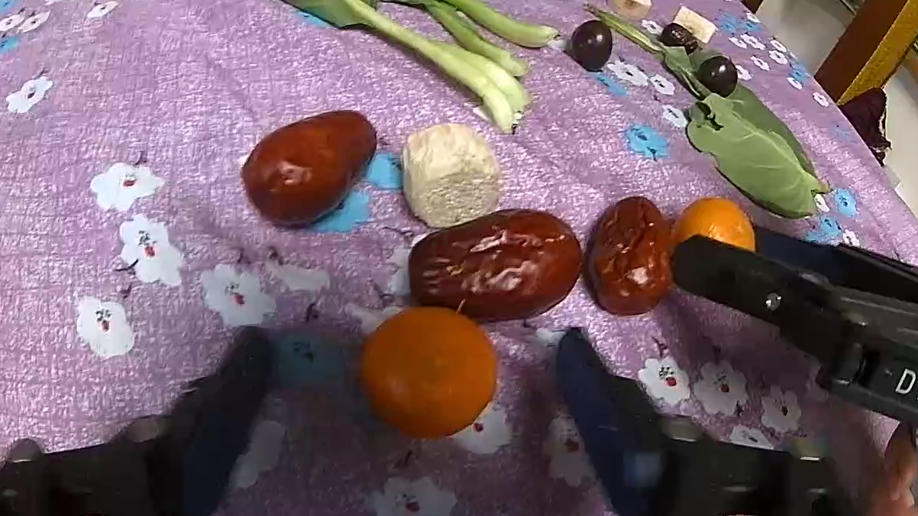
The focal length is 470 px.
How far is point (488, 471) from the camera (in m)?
0.11
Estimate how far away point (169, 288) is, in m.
0.12
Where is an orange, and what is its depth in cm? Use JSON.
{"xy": [430, 362], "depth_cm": 10.3}
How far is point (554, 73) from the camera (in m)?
0.21
